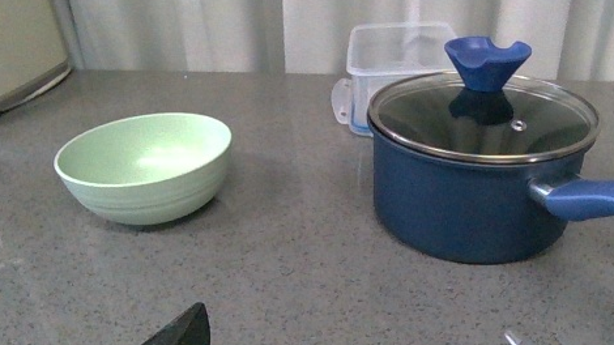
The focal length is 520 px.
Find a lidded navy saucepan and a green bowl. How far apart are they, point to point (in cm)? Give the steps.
Lidded navy saucepan: pixel (480, 188), depth ≈ 34.0 cm
Green bowl: pixel (143, 166), depth ≈ 47.6 cm
Offset across the image ≈ 28.1 cm
Depth offset = 47.6 - 34.0 = 13.6 cm
Distance = √(offset across the image² + depth offset²) = √(28.1² + 13.6²) = 31.2 cm
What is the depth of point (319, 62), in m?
0.75
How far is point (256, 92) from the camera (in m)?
0.70
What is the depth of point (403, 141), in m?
0.35
